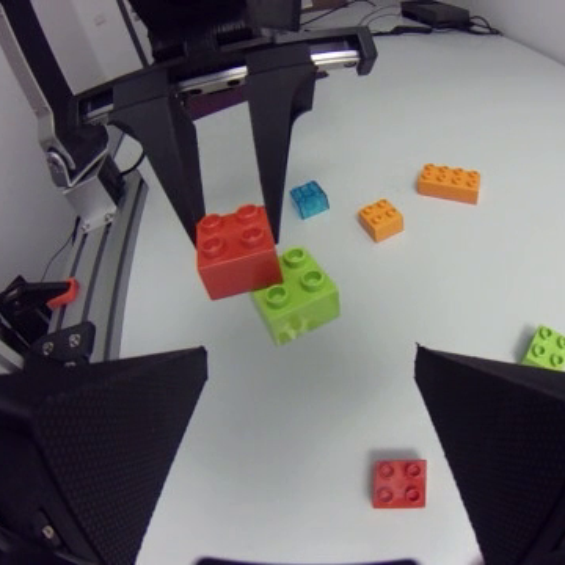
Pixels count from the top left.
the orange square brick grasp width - 0.038 metres
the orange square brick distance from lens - 0.324 metres
